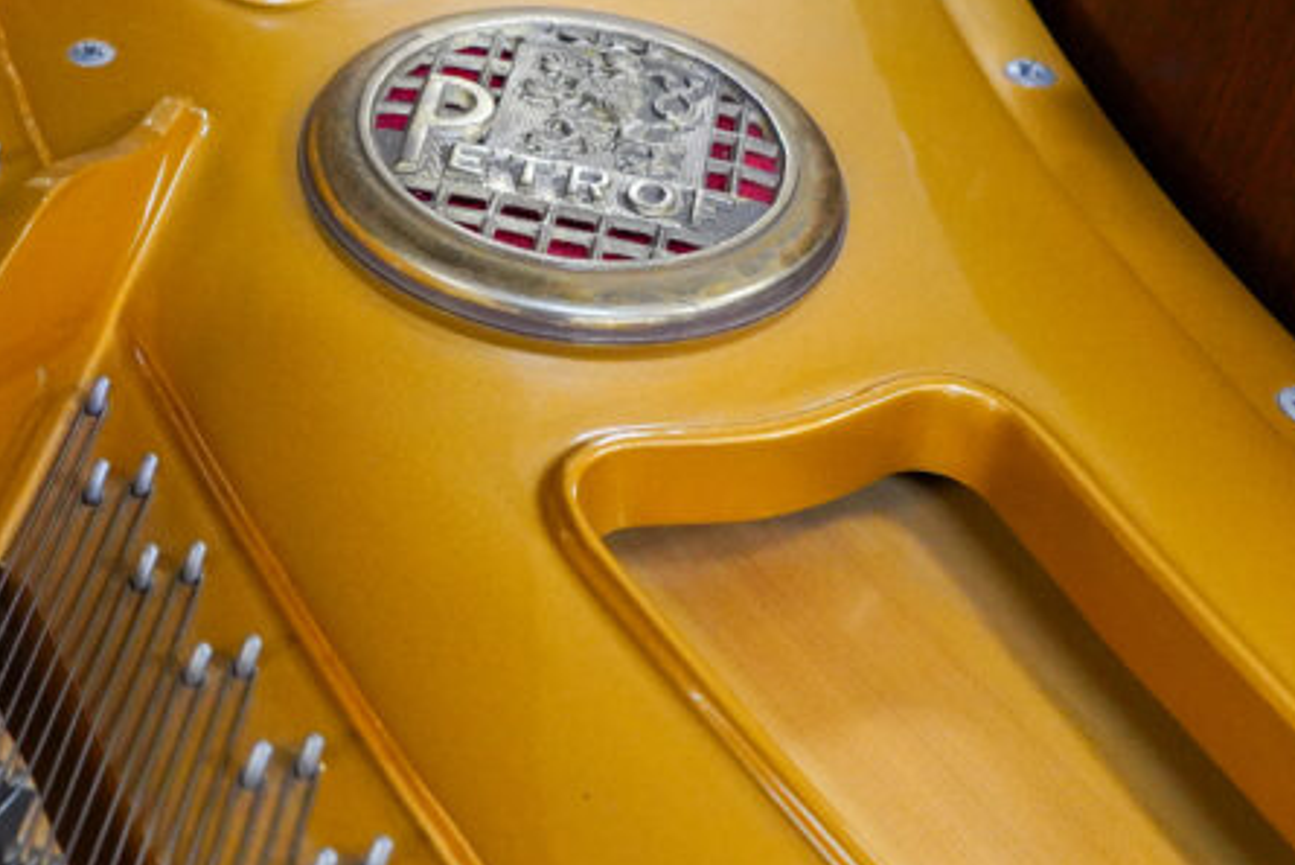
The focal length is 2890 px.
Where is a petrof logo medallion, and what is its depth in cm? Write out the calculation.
Pixel: (577, 176)
Opposite edges: (309, 135), (839, 216)
Apparent span = sqrt((839 - 309)**2 + (216 - 135)**2) = 536 px
Physical span ~ 14.0 cm
Depth = focal length * physical span / apparent span = 2890 * 14.0 / 536 = 75.5 cm
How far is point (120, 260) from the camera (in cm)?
73.1
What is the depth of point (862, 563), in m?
0.726
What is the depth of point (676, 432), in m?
0.697
